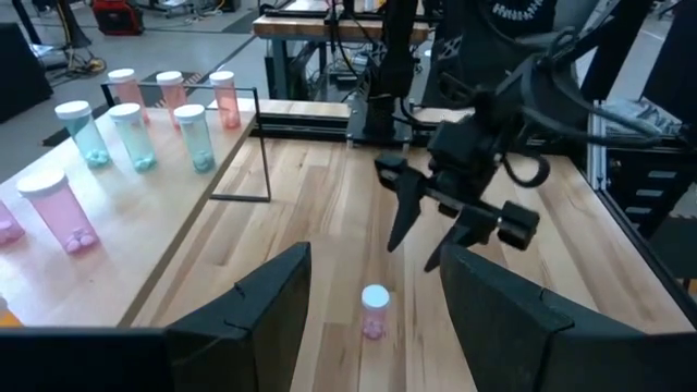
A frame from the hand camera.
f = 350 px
the spot at (652, 276) depth (from camera) (metres): 0.447
the spot at (479, 271) depth value (metres): 0.084
estimated depth of the spot at (167, 231) (metres): 0.288
the spot at (258, 237)/the spot at (558, 322) closer to camera: spot at (558, 322)
d_depth(the spot at (309, 201), the spot at (111, 277)) (metres): 0.306
